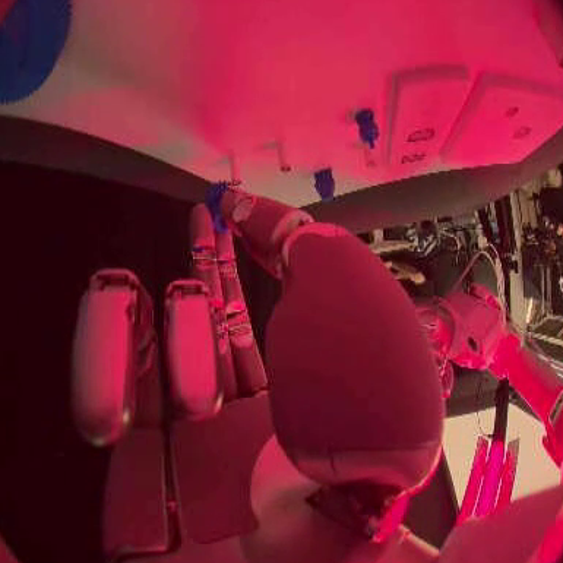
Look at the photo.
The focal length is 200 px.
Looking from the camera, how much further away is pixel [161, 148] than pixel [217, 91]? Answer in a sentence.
That's about 1.1in.
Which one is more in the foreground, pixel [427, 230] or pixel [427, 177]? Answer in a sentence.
That would be pixel [427, 177].
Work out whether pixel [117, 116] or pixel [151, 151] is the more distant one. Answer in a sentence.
It's pixel [151, 151].
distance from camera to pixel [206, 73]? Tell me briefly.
2.7in.
